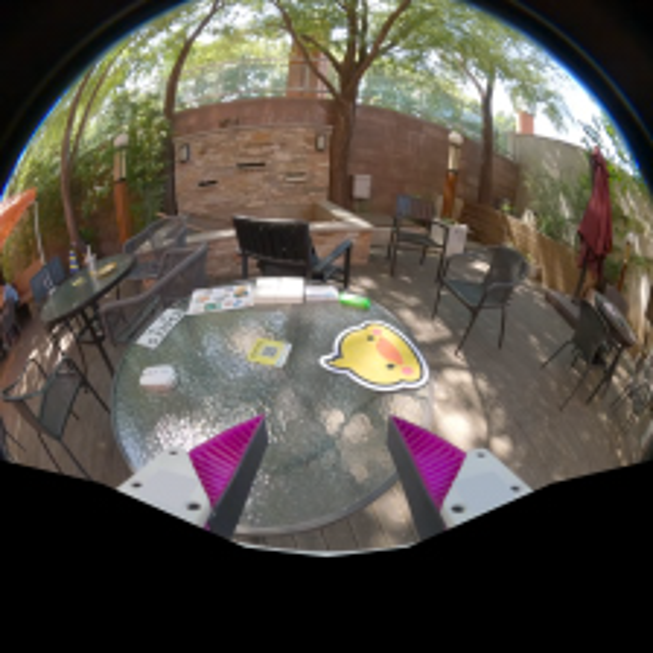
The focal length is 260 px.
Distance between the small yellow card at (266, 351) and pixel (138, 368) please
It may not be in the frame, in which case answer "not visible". approximately 0.340 metres
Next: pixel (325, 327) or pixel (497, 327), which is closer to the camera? pixel (325, 327)
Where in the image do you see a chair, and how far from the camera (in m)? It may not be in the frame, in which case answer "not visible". (292, 252), 1.230 metres
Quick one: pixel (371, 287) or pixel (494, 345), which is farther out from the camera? pixel (371, 287)
